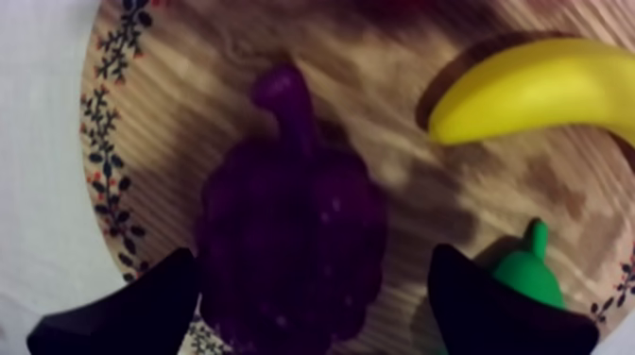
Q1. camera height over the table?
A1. 137 mm

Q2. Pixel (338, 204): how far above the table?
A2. 47 mm

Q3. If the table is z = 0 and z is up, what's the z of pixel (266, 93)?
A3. 40 mm

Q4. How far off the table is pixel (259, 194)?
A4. 44 mm

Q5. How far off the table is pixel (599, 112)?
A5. 35 mm

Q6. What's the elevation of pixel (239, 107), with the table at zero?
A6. 0 mm

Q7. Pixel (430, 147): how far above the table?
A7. 0 mm

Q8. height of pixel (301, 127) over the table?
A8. 37 mm

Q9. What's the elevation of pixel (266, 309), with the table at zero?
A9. 52 mm

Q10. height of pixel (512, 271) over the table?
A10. 17 mm

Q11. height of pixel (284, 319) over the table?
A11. 53 mm

